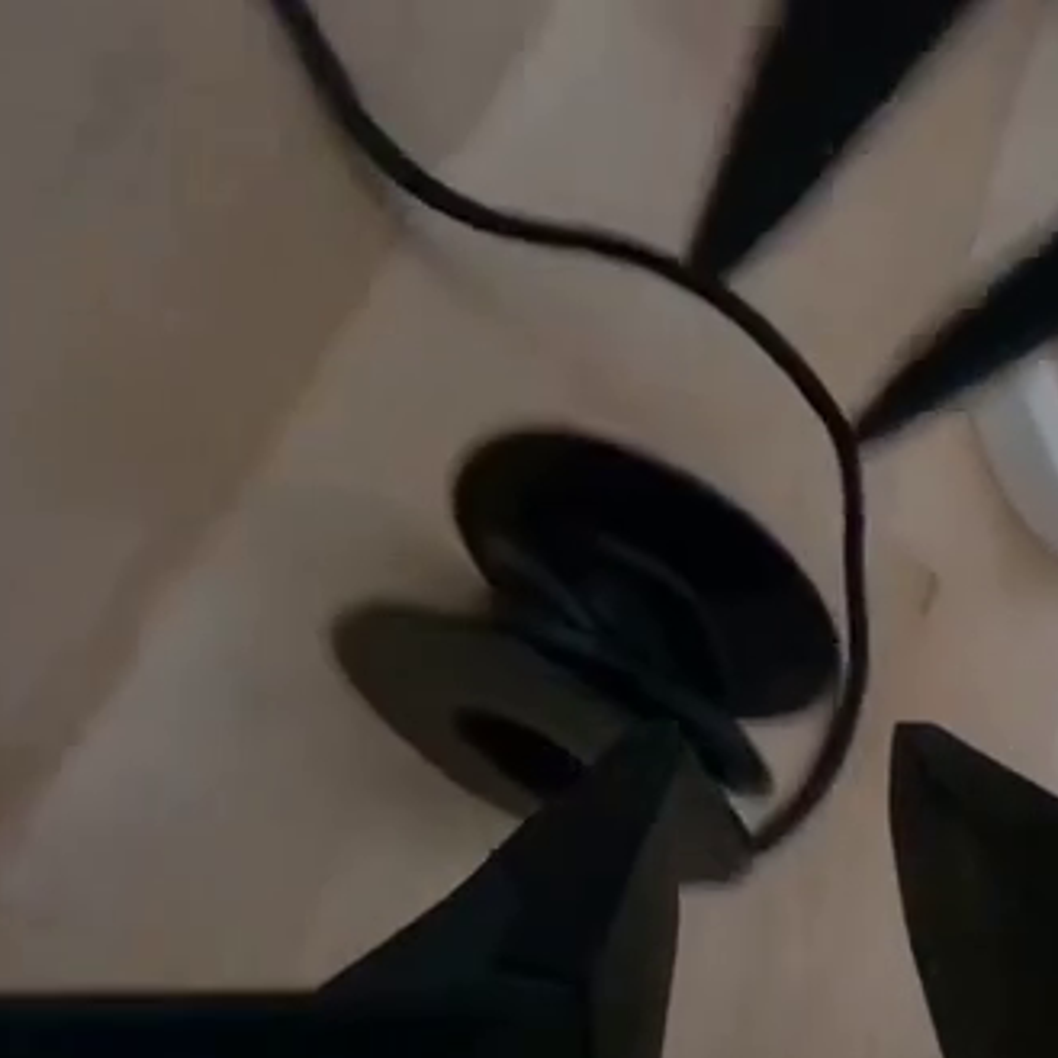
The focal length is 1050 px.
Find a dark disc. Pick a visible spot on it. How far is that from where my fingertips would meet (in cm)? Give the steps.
Where the fingertips would meet: at (781, 769), depth ≈ 11.0 cm
Dark disc: at (660, 561), depth ≈ 15.1 cm
Ahead = object depth - fingertip depth = 15.1 - 11.0 = 4.1 cm
Right of the fingertips ≈ -1.4 cm
Down from the fingertips ≈ -2.3 cm
Distance = sqrt(ahead^2 + right^2 + down^2) = sqrt(4.1^2 + (-1.4)^2 + (-2.3)^2) = 4.9 cm
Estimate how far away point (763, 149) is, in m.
0.152
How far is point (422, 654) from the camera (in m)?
0.149
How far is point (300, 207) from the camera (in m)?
0.179
